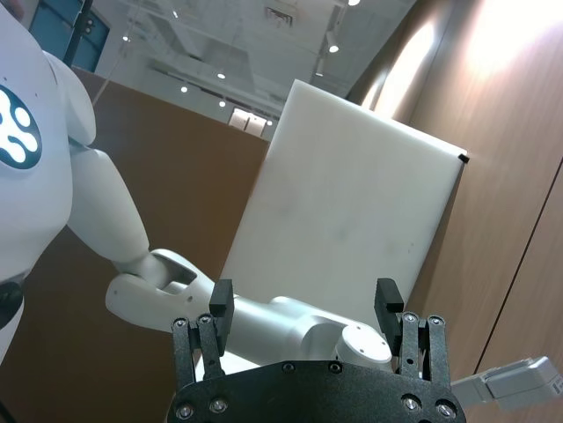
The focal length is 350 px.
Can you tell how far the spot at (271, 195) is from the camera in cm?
93.7

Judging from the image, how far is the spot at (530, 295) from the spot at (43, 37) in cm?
502.7

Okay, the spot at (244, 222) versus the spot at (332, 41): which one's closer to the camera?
spot at (244, 222)

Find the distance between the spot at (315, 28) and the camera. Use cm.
355.0

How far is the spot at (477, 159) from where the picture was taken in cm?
91.0

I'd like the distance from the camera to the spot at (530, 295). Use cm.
59.0

